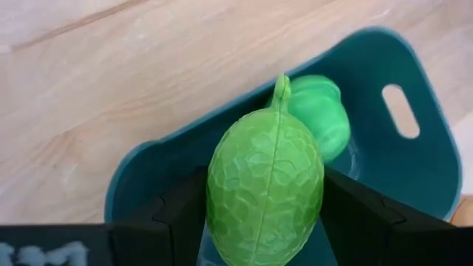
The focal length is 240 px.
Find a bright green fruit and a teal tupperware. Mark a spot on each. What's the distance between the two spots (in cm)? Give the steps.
Bright green fruit: at (264, 183), depth ≈ 7.6 cm
Teal tupperware: at (408, 167), depth ≈ 14.5 cm
Difference in the image plane ≈ 9.6 cm
Depth difference = 14.5 - 7.6 = 6.9 cm
Straight-line distance = √(difference in the image plane² + depth difference²) = √(9.6² + 6.9²) = 11.8 cm
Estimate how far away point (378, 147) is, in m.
0.161
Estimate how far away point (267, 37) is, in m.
0.158
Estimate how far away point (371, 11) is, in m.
0.182
